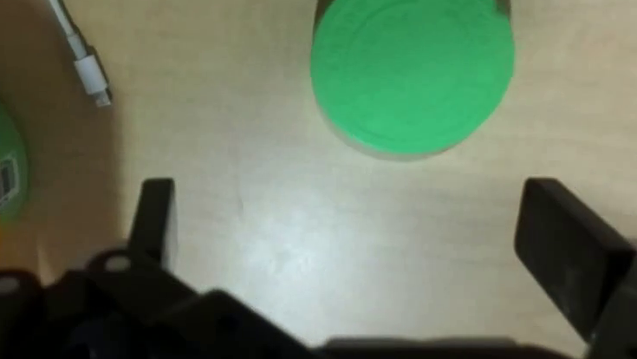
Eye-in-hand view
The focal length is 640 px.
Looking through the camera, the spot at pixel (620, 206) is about 10.7 inches away.
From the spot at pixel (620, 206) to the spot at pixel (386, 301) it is 4.0 inches.
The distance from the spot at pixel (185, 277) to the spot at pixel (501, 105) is 6.1 inches.
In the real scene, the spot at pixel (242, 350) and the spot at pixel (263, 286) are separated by 8.2 inches, point to point.
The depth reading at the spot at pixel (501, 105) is 10.1 inches.
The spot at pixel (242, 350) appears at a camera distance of 3.4 inches.
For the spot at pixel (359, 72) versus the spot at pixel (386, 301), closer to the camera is the spot at pixel (359, 72).
